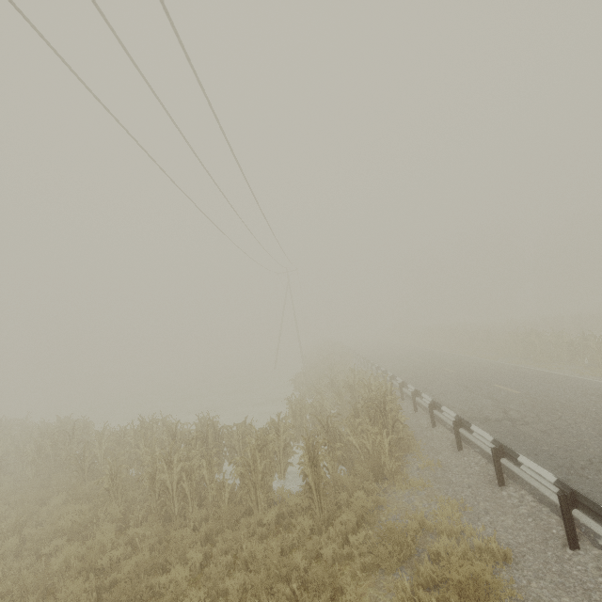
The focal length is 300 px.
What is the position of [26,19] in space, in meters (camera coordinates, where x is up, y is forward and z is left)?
(5.44, 5.81, 5.29)

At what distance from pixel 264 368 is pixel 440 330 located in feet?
82.2

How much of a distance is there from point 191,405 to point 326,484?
70.8 ft

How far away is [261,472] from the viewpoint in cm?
818

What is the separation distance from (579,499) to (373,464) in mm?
4323

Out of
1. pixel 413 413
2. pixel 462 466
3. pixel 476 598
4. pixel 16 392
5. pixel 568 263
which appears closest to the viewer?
pixel 476 598

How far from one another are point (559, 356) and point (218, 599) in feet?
71.4

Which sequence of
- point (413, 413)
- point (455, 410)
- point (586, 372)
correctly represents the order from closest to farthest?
1. point (455, 410)
2. point (413, 413)
3. point (586, 372)

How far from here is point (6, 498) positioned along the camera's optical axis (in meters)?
10.3

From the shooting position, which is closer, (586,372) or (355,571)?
(355,571)

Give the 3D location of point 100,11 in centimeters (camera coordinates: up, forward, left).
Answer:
(591, 615, 410)

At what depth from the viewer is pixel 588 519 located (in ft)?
17.6

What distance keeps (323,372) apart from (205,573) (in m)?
18.7

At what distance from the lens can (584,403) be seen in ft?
33.9

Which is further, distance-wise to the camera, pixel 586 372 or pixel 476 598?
pixel 586 372

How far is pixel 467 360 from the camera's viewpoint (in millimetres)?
21500

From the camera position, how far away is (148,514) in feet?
26.6

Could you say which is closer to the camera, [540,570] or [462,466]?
[540,570]

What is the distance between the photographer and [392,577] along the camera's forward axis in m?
5.08

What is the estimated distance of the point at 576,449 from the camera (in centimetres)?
756
